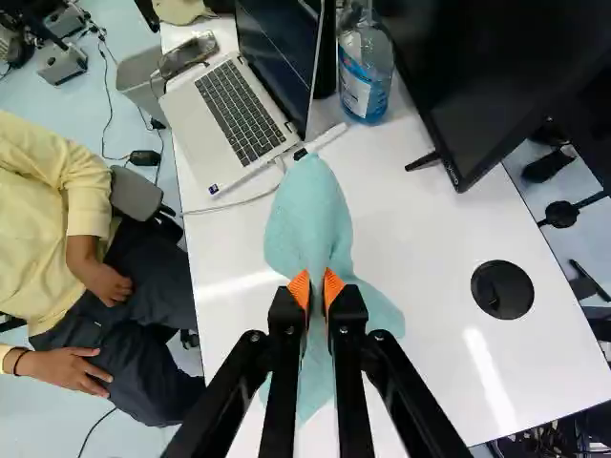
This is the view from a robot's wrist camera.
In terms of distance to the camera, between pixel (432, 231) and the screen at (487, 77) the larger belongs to pixel (432, 231).
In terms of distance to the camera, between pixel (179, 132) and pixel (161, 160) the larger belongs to pixel (161, 160).
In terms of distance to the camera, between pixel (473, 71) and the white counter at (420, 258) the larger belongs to the white counter at (420, 258).
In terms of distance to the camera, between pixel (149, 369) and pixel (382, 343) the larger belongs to pixel (149, 369).
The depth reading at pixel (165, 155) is 151.4cm.
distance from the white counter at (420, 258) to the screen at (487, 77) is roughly 24.5cm
